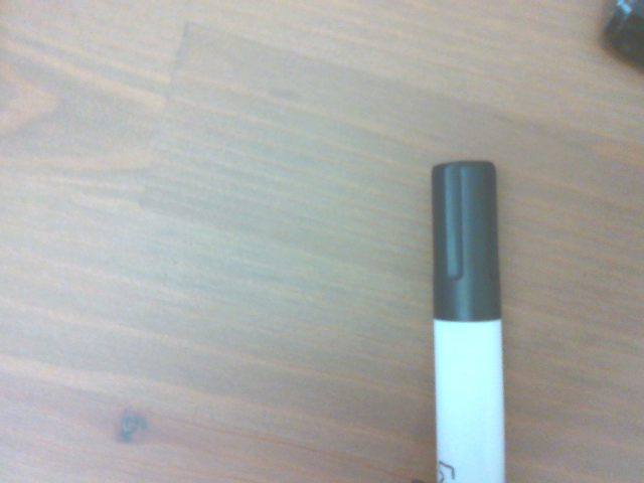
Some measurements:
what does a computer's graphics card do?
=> it processes and renders the images shown on the screen.
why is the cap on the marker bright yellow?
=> it's not yellow, it's dark grey or black
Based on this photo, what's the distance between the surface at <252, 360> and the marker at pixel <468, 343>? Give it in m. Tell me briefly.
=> It's about 0.053 meters.
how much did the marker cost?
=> can't tell from the photo
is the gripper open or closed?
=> i can't tell, since the gripper's fingers aren't clearly visible.
